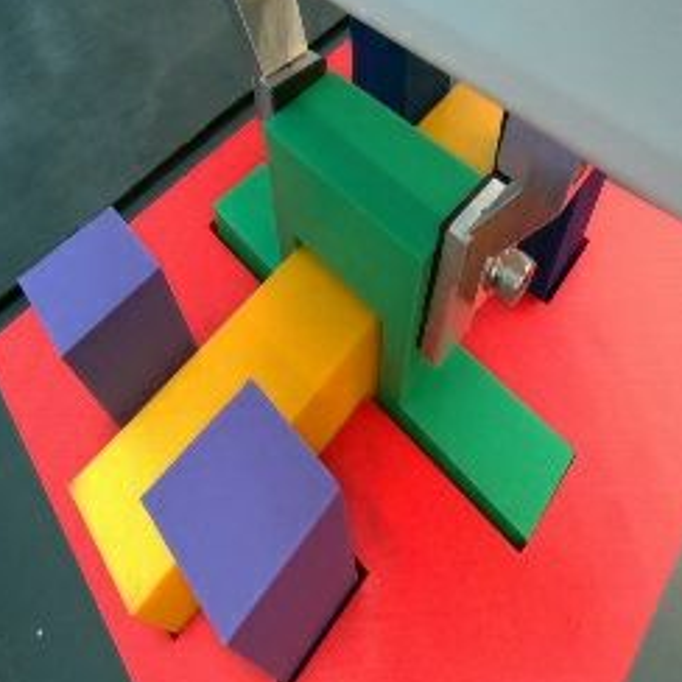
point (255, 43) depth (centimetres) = 12.9
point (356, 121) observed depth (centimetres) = 13.2
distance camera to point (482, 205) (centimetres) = 10.9
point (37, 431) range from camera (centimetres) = 16.1
